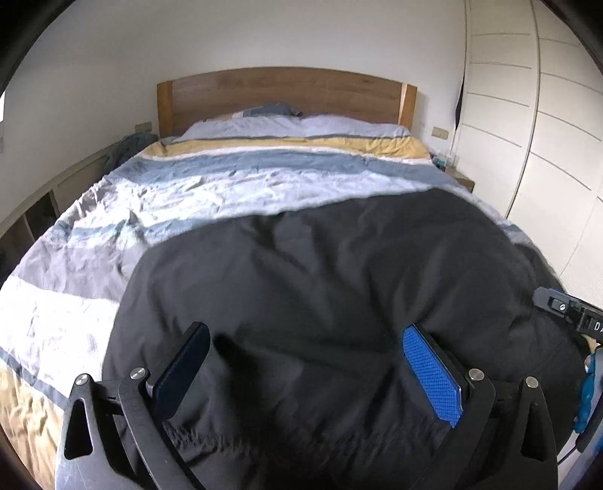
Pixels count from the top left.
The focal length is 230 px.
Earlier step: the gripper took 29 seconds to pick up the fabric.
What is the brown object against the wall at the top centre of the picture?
It is a wooden headboard.

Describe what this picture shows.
A gripper with black fingers is in front of a dark piece of fabric, with a bed covered in striped bedding behind it in a white-walled bedroom.

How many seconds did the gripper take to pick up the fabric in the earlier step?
It took 29 seconds.

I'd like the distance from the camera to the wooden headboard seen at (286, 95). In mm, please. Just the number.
1265

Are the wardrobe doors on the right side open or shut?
The wardrobe doors are shut.

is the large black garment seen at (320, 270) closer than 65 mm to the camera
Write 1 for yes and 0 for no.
0

